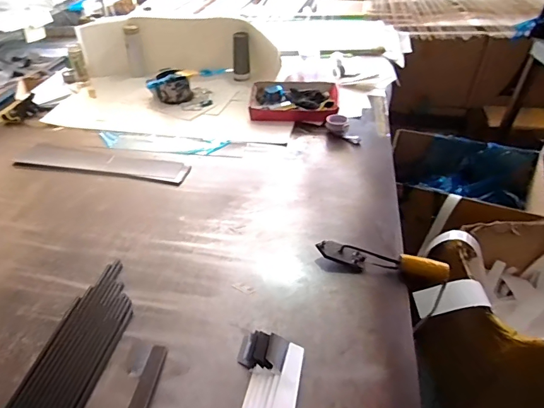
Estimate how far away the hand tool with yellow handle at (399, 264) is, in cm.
86.9
